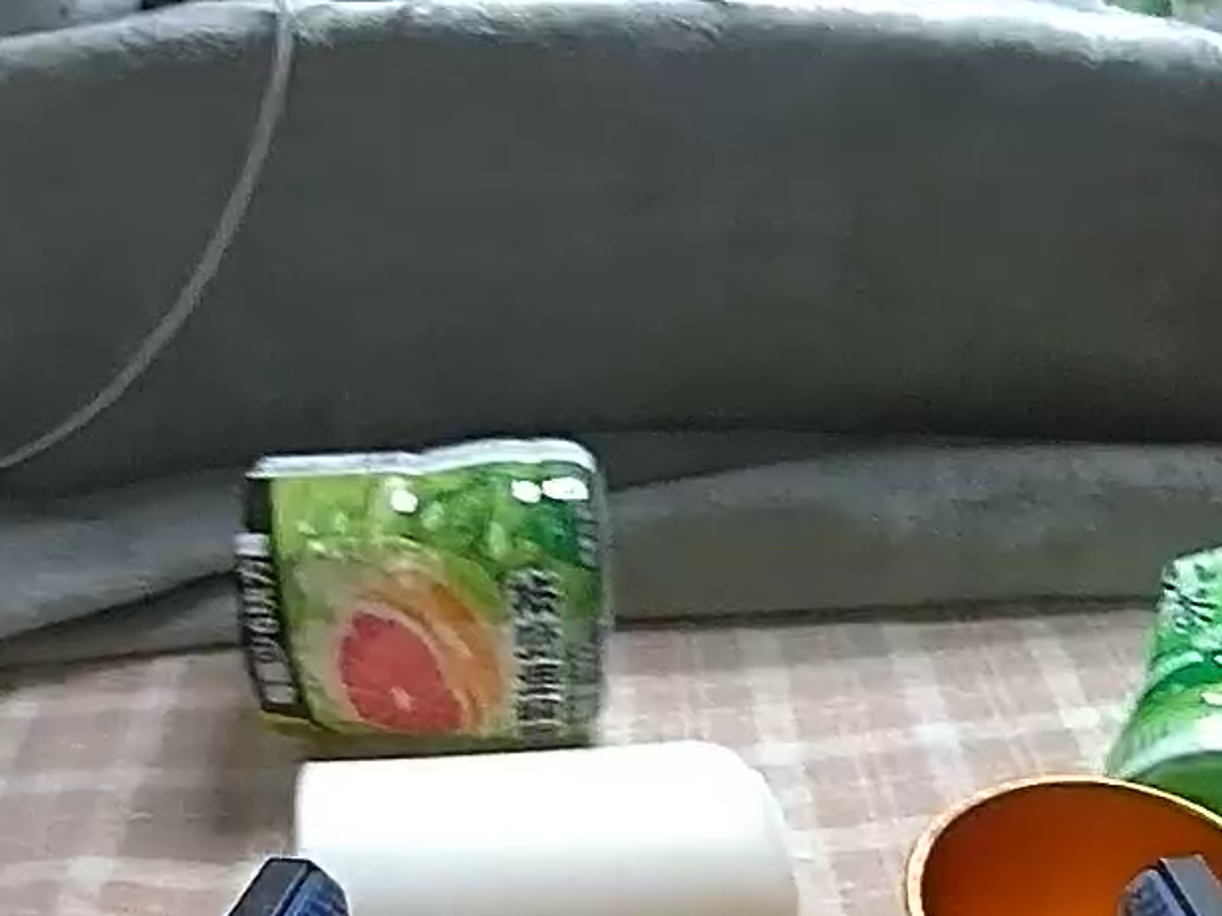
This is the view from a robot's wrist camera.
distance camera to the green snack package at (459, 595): 30.9cm
